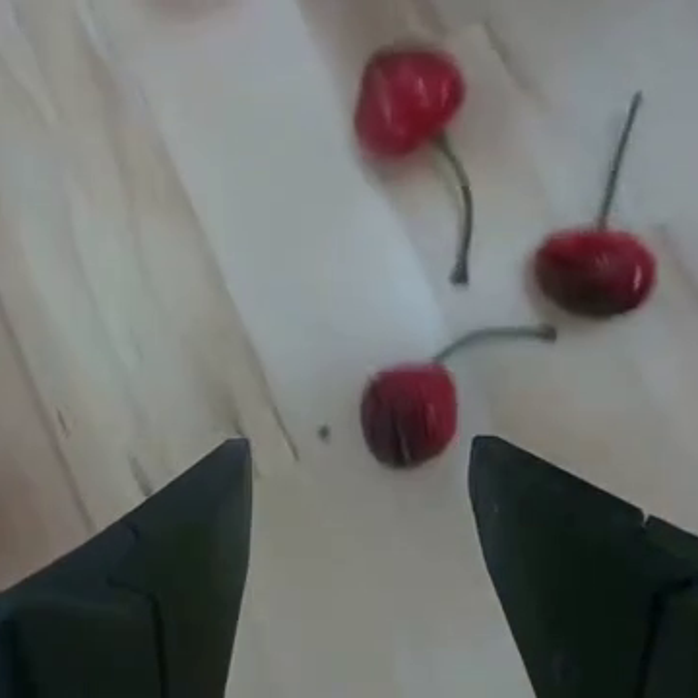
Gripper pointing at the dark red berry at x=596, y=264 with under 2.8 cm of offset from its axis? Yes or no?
No.
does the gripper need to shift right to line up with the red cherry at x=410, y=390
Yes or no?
Yes.
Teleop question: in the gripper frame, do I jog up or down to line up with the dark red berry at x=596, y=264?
Up.
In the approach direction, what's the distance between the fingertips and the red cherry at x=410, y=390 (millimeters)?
Approximately 24 mm.
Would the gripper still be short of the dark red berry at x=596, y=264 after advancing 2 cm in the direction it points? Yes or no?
Yes.
